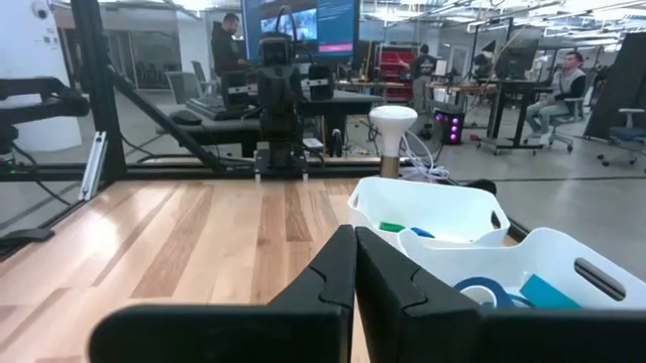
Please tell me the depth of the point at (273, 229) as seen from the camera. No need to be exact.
21 inches
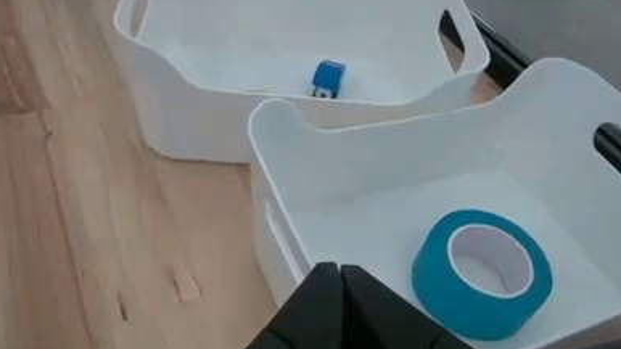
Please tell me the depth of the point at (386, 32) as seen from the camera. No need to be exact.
15 inches
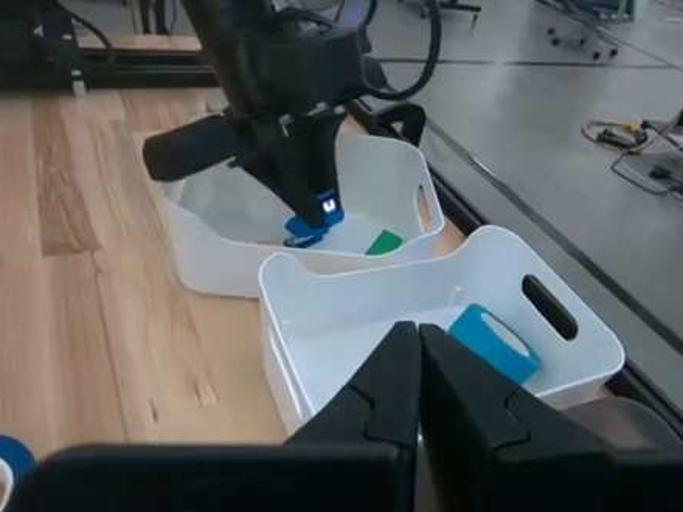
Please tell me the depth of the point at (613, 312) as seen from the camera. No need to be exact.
75 inches
